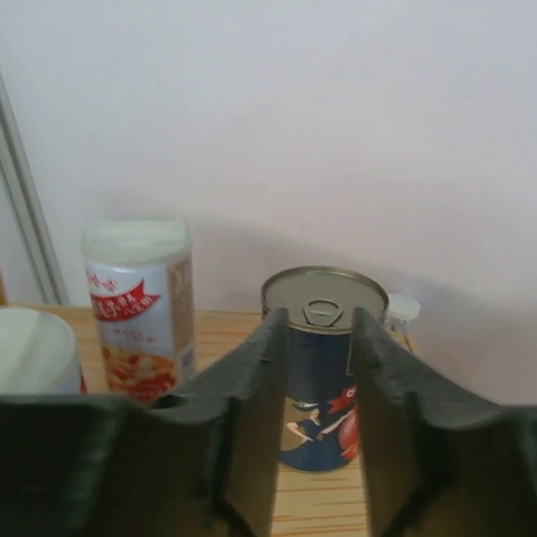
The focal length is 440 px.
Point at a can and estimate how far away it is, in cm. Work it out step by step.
Position in the image: (319, 297)
Opposite edges: (324, 266), (324, 471)
Size in pixels = 471 - 266 = 205 px
True size ~ 12.6 cm
Distance from the camera = focal length * true size / size in pixels = 440 * 12.6 / 205 = 27.0 cm
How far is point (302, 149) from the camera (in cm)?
41.3
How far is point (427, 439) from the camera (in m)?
0.046
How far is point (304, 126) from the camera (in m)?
0.404
